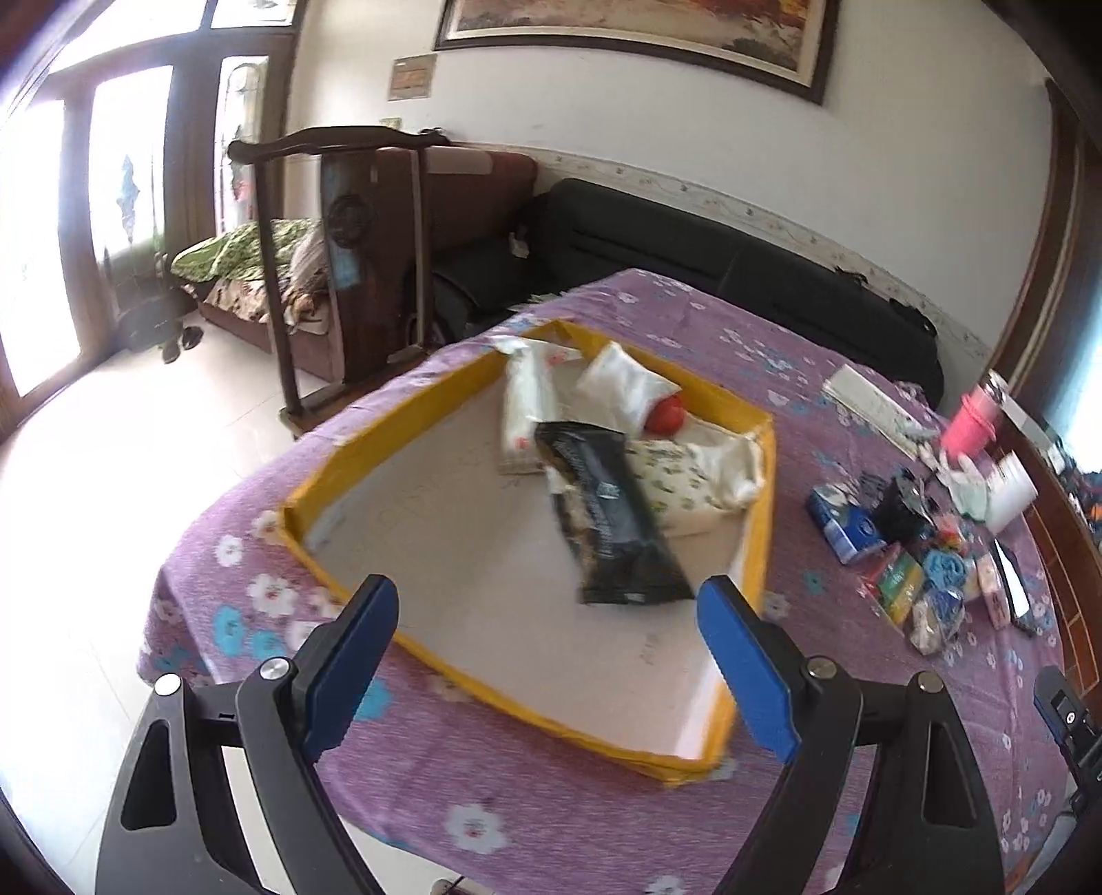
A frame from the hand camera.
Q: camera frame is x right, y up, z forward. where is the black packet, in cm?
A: 3.7, -4.5, 21.1
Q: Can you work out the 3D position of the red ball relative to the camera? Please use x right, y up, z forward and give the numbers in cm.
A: 9.7, 4.0, 33.7
